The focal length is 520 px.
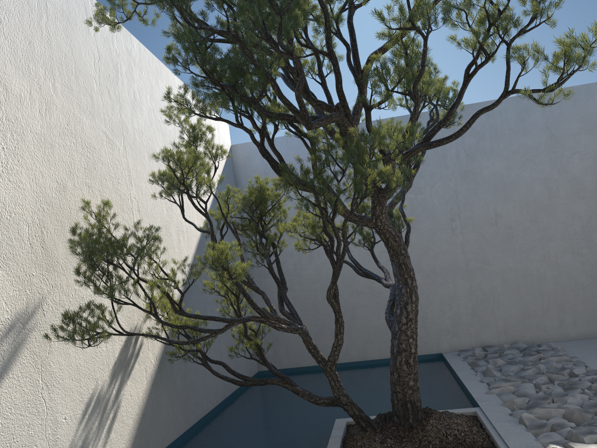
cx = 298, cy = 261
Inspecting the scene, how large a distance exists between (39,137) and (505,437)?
2.96 meters

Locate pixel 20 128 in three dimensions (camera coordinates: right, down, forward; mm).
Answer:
(-1330, -634, 2464)

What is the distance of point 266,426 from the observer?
392 cm

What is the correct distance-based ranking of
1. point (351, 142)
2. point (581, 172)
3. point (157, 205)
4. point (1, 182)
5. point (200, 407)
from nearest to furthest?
point (1, 182) < point (351, 142) < point (157, 205) < point (200, 407) < point (581, 172)

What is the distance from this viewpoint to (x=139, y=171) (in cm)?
368

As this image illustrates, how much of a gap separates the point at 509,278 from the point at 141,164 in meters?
4.12

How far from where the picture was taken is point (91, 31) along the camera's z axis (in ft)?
10.7

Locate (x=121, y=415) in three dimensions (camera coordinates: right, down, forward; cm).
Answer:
(-104, 90, 302)

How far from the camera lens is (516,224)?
5.73 metres

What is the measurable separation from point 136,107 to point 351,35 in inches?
70.3

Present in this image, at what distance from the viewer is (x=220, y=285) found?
3.45m

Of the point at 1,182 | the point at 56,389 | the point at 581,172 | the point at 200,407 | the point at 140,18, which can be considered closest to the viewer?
the point at 1,182

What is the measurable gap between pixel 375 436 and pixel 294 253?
3384 millimetres

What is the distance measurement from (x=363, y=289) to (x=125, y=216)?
3286 millimetres

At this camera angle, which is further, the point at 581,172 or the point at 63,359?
the point at 581,172

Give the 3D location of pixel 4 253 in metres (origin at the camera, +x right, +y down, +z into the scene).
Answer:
(-1.29, -0.03, 2.25)

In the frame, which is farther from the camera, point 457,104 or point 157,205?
point 157,205

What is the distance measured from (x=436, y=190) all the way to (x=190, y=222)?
346cm

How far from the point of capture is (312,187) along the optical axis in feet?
8.38

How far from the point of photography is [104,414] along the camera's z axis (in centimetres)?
285

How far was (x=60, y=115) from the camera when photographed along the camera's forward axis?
2.81 m

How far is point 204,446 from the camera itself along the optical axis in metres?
3.60

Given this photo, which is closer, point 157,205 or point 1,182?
point 1,182
